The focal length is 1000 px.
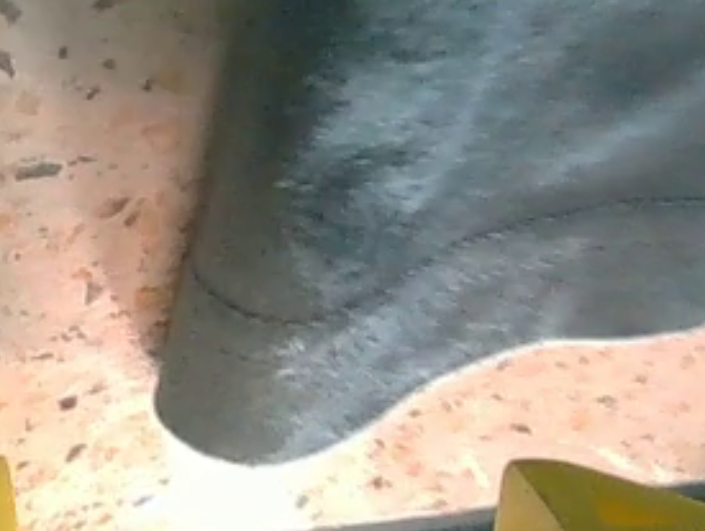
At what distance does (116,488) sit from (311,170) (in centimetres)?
5.8

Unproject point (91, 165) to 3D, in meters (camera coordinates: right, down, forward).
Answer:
(-0.024, -0.009, 0.090)

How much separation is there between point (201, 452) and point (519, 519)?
4.5cm

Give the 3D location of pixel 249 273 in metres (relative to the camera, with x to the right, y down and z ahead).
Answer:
(-0.011, 0.001, 0.103)

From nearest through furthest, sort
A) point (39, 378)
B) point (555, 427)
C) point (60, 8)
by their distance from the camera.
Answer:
point (60, 8) → point (39, 378) → point (555, 427)

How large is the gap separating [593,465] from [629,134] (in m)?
0.095

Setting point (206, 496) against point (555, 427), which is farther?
point (555, 427)

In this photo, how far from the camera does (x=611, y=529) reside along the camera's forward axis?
0.080 metres

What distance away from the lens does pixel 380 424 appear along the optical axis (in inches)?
5.90

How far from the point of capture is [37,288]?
98mm

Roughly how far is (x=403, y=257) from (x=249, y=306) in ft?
0.063

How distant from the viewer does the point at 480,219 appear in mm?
119

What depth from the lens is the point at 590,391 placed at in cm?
17.4

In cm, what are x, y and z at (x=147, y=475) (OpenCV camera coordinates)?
(-2.7, 2.7, 13.2)

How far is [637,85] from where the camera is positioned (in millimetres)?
114

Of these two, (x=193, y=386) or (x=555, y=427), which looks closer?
(x=193, y=386)

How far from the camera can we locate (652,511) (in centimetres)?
8.4

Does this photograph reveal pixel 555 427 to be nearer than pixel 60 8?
No

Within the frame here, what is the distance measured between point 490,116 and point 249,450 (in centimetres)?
4.9

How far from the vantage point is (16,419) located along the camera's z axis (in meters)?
0.112

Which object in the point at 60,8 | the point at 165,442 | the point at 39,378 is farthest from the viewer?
the point at 165,442

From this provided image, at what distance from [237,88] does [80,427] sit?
5.0 cm

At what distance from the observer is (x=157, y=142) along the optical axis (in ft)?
0.299
